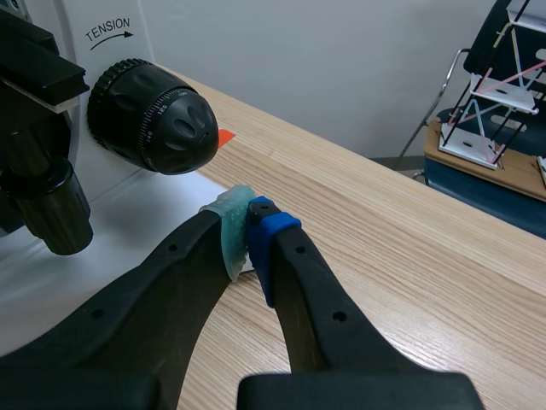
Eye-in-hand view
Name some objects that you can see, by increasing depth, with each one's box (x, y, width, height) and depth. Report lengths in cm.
1. orange paper piece: [218, 129, 17, 19], 39.2 cm
2. dark blue chair: [394, 0, 152, 238], 82.2 cm
3. brown wooden board: [424, 122, 122, 80], 88.9 cm

